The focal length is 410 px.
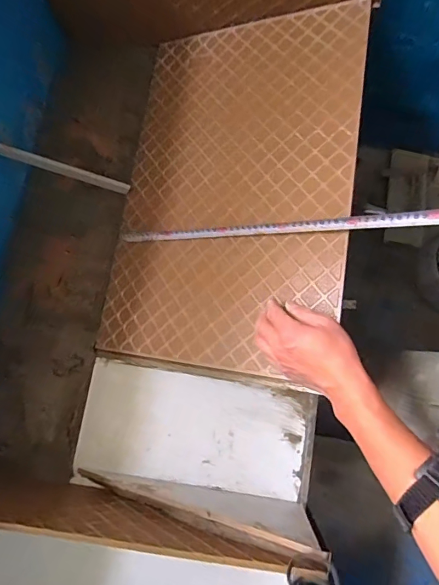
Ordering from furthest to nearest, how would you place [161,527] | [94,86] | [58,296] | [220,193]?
[94,86] > [58,296] > [220,193] > [161,527]

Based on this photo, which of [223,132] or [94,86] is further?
[94,86]

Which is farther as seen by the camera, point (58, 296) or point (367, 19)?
point (58, 296)

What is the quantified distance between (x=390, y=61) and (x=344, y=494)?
1175 millimetres

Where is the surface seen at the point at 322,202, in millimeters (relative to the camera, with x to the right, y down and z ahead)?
(151, -132, 575)

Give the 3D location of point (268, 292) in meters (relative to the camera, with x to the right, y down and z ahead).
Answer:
(0.075, -0.002, 0.588)

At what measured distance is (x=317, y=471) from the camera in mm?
1185

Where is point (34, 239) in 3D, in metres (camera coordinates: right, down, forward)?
(-0.344, -0.105, 0.793)

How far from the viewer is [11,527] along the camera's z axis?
51.8 centimetres

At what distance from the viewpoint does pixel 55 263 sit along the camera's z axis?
77.9cm

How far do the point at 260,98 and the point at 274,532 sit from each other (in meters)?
0.642

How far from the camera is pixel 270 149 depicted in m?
0.631

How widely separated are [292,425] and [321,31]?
0.640 metres

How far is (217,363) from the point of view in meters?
0.602

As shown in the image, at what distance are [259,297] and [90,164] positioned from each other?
0.434 m

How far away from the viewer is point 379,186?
1385 millimetres

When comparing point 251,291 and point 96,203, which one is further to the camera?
point 96,203

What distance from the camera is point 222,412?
693 millimetres

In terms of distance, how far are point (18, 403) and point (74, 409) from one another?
0.306 feet

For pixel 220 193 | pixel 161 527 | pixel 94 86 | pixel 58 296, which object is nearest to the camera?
pixel 161 527

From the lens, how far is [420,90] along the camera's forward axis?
42.55 inches

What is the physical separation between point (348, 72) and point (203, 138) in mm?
254

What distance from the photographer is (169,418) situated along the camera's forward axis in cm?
70.1
